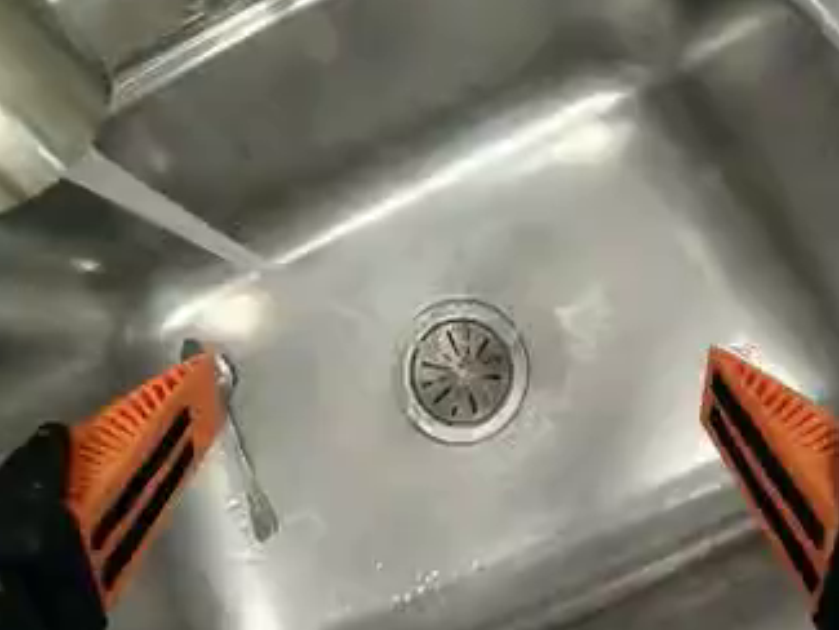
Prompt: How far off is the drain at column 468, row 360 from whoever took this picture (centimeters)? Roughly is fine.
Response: I'd estimate 51 centimeters.

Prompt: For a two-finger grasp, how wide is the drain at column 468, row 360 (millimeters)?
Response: I'd estimate 103 millimeters.

